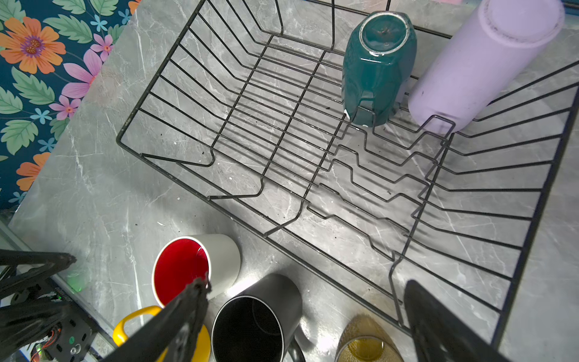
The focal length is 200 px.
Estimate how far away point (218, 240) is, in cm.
29.4
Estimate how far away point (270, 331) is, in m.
0.286
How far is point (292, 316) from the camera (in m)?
0.241
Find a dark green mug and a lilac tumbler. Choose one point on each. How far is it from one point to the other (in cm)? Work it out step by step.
Dark green mug: at (377, 71), depth ≈ 20.5 cm
Lilac tumbler: at (482, 62), depth ≈ 18.2 cm
Offset in the image plane ≈ 8.7 cm
Depth offset = 20.5 - 18.2 = 2.3 cm
Total distance = √(offset in the image plane² + depth offset²) = √(8.7² + 2.3²) = 9.0 cm
